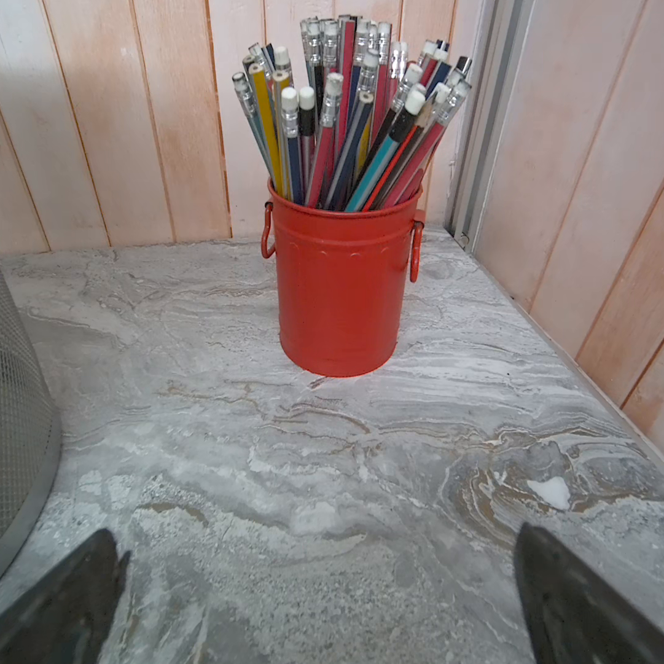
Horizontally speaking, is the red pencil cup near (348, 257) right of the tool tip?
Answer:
yes
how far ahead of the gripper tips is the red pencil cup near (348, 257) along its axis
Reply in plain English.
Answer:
6.6 inches forward.
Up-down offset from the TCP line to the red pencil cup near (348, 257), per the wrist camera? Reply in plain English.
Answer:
0.4 inches up.
